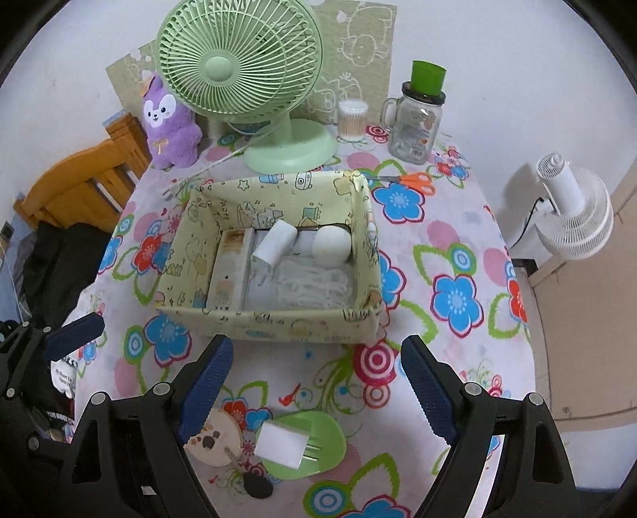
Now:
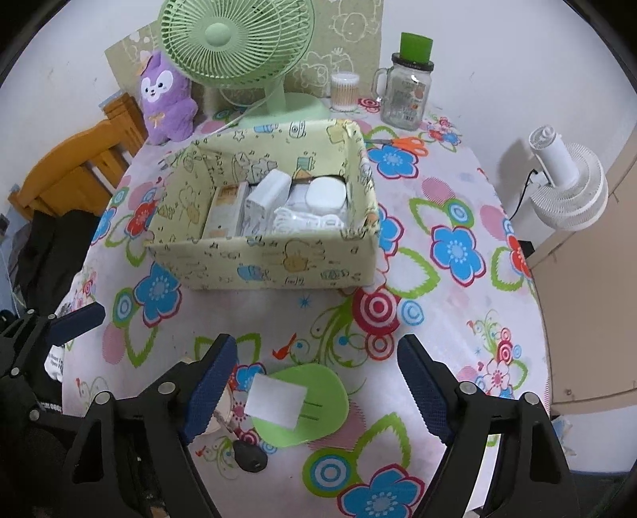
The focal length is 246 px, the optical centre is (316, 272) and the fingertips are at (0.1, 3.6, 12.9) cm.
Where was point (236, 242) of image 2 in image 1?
[245, 318]
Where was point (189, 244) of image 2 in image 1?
[200, 314]
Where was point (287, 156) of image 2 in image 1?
[293, 206]
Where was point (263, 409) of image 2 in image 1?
[270, 450]
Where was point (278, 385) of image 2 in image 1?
[283, 429]
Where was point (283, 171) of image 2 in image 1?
[289, 222]
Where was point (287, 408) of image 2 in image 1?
[291, 449]
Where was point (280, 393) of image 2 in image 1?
[285, 436]
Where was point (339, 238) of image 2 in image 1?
[342, 319]
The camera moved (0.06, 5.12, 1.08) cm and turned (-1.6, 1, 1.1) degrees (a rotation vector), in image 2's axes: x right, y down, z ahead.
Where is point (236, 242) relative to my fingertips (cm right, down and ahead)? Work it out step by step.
Same point in image 1: (245, 318)
Lens distortion: small
Corrected for the turn = (245, 318) rotated by (1.6, -1, -1.1) degrees = (242, 313)
Shift in y = 313 - 242 = 71 px
Pixels from centre = 313 - 272 = 41 px
Depth = (focal length × move down - pixels from centre × move ahead) / shift = (246 × 5.12 - 41 × 1.08) / 71 = (1259.52 - 44.28) / 71 = 1215.24 / 71 = 17.1 cm
Right of the camera ≈ -5.8 cm
Down from the camera ≈ -2.2 cm
Offset = (right, down, depth) - fingertips = (-5.8, -2.2, 17.1) - (0.1, 3.6, 12.9) = (-5.9, -5.8, 4.2) cm
Between the fingers? no
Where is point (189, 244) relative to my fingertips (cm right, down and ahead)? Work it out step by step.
Same point in image 1: (200, 314)
Lens distortion: too large to triangulate
Depth ≈ 16.7 cm
Right of the camera ≈ -9.6 cm
Down from the camera ≈ -2.1 cm
Offset = (right, down, depth) - fingertips = (-9.6, -2.1, 16.7) - (0.1, 3.6, 12.9) = (-9.7, -5.7, 3.8) cm
Between the fingers? no
